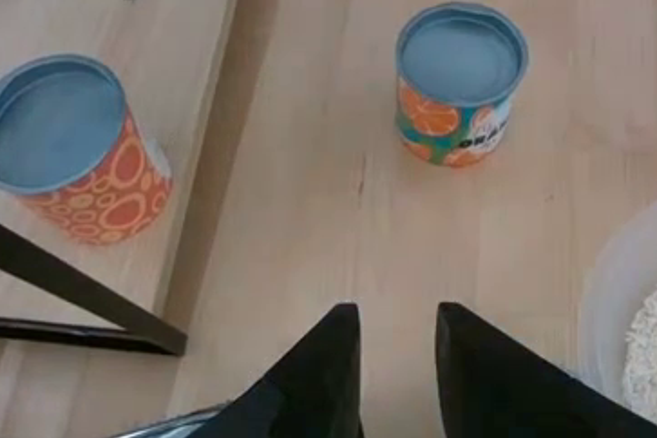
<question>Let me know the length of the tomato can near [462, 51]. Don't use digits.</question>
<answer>three inches</answer>
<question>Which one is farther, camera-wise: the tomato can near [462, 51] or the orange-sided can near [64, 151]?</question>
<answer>the tomato can</answer>
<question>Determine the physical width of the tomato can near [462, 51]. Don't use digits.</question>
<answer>two inches</answer>
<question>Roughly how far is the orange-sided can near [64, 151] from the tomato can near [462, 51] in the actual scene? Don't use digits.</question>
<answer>eight inches</answer>
